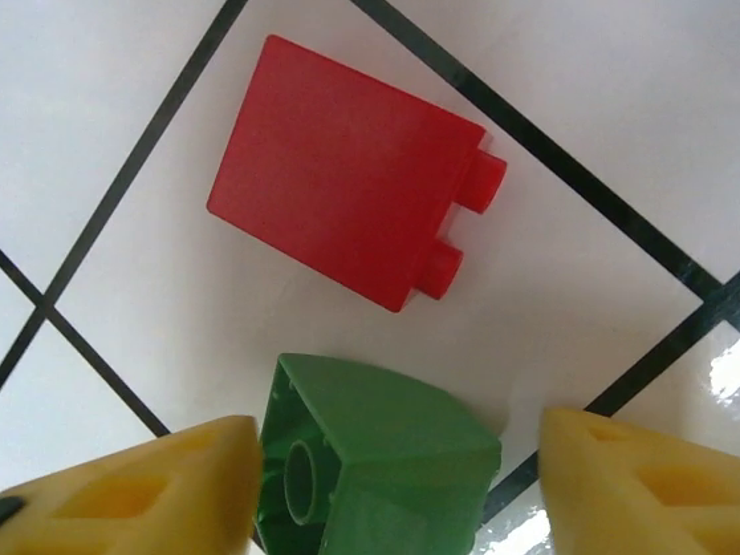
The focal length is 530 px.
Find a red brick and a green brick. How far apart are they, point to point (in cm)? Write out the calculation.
Red brick: at (338, 189), depth ≈ 8.4 cm
Green brick: at (378, 448), depth ≈ 7.6 cm
Difference in the image plane ≈ 3.9 cm
Depth difference = 8.4 - 7.6 = 0.8 cm
Total distance = √(difference in the image plane² + depth difference²) = √(3.9² + 0.8²) = 4.0 cm
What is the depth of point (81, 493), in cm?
6.6
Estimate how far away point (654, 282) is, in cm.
8.5
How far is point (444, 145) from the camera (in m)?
0.079
